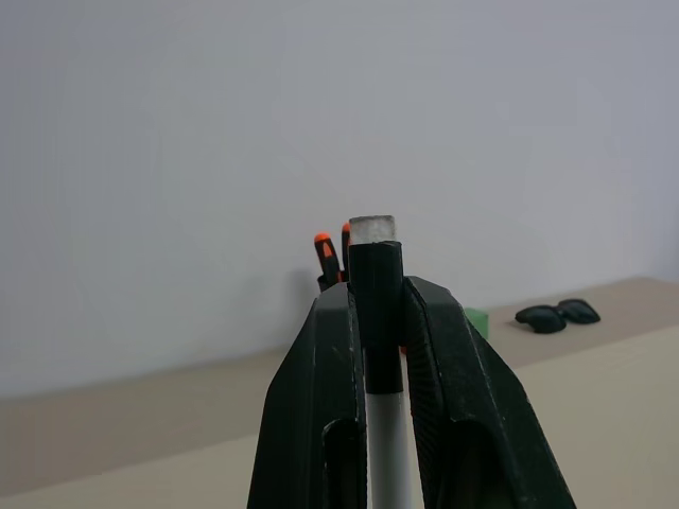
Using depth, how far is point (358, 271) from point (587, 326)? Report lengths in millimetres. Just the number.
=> 649
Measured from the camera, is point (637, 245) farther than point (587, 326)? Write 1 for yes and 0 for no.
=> 1
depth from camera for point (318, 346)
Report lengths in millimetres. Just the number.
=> 70
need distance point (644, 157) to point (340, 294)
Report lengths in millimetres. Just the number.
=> 946
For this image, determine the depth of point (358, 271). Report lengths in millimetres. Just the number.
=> 98
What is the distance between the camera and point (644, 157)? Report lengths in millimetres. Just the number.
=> 800
